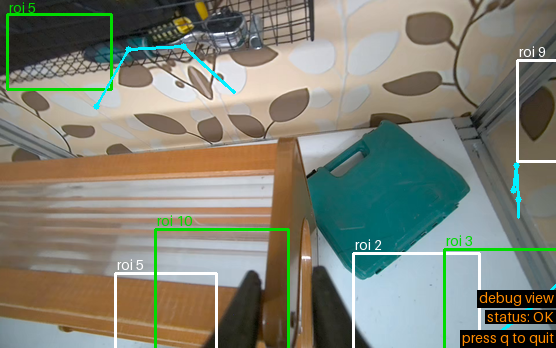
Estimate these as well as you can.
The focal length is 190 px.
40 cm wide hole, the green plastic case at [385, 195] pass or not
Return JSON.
{"value": true}
